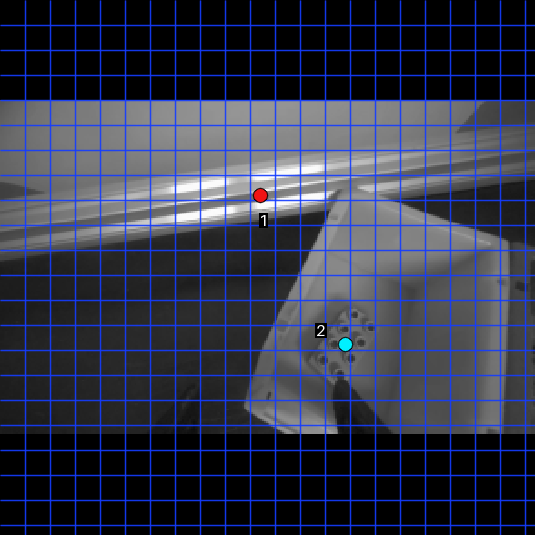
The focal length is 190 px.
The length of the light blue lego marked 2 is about 6 cm.
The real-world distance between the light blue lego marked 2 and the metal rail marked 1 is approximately 14 cm.
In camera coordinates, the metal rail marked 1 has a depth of 17 cm.
